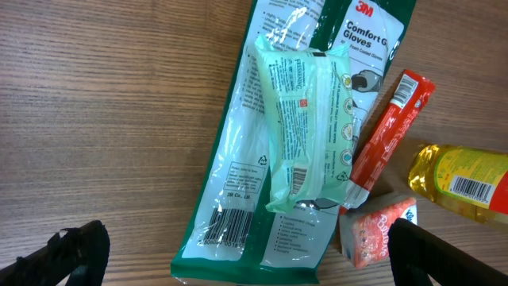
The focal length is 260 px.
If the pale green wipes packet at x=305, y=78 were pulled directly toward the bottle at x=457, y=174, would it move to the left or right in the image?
Right.

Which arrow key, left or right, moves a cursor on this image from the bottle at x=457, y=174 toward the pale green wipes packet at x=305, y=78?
Left.

